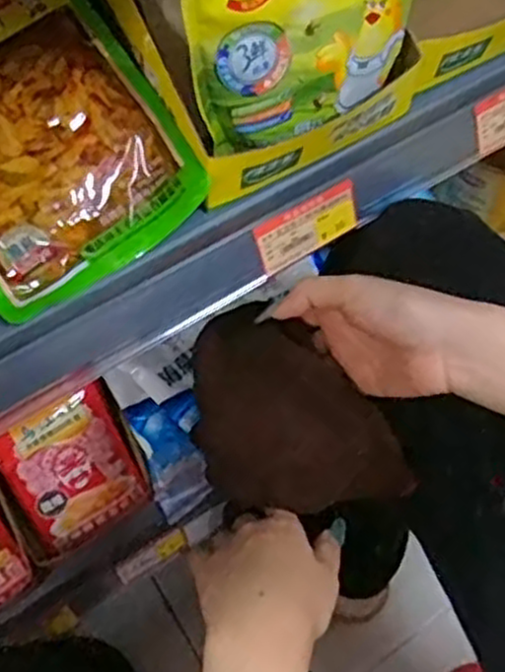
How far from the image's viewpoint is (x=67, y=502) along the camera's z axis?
68.5 centimetres

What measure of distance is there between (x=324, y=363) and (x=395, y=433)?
0.057 metres

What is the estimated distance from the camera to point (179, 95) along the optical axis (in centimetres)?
39.0

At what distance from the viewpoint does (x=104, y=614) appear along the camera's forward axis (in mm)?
710

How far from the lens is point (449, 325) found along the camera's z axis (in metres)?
0.388

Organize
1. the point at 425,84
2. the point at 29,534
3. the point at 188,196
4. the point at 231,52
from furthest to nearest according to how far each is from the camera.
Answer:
the point at 29,534 > the point at 425,84 > the point at 188,196 > the point at 231,52

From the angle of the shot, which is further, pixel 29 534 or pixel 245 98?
pixel 29 534

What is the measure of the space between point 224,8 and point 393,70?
12.0 centimetres

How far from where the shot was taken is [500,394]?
1.274 feet

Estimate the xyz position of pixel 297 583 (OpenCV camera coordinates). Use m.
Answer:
(0.021, 0.119, 0.389)

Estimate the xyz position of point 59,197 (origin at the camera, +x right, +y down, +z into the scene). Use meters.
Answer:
(-0.104, -0.075, 0.406)

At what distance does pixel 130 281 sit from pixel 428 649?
525 millimetres

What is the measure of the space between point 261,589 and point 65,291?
0.596 ft

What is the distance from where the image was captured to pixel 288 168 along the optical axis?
0.426 meters

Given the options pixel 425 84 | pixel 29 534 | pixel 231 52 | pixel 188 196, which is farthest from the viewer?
pixel 29 534

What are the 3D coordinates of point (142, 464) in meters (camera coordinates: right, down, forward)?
(-0.100, 0.115, 0.710)

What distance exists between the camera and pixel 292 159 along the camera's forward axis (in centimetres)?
42.1

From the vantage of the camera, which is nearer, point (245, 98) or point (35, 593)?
point (245, 98)

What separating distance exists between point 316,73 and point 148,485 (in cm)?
44.4

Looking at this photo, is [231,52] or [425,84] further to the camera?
[425,84]

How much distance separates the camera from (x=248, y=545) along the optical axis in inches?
16.49

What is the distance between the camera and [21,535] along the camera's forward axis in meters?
0.683

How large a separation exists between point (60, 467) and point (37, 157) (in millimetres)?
352
